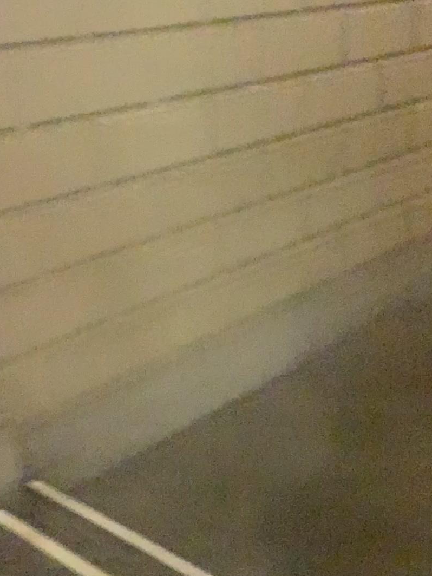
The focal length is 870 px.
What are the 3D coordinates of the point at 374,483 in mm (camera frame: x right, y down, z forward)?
(624, 773, 3464)

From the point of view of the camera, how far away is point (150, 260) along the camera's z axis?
12.1 ft

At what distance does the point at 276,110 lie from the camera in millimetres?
4103

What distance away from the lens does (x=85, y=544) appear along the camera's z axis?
9.51ft

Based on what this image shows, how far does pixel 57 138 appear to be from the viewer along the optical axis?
3194mm

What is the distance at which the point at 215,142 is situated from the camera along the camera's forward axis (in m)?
3.84

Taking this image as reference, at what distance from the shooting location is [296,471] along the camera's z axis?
3.59 meters

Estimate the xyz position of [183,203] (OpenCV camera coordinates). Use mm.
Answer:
(-142, -366, 3769)

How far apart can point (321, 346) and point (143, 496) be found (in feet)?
5.20

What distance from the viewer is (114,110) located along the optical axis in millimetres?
3374

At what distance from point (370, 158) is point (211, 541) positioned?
245 cm

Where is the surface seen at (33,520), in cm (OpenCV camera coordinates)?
(-63, 80, 297)

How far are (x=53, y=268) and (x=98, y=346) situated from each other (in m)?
0.42

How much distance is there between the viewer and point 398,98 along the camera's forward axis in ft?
16.1

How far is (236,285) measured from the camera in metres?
4.15
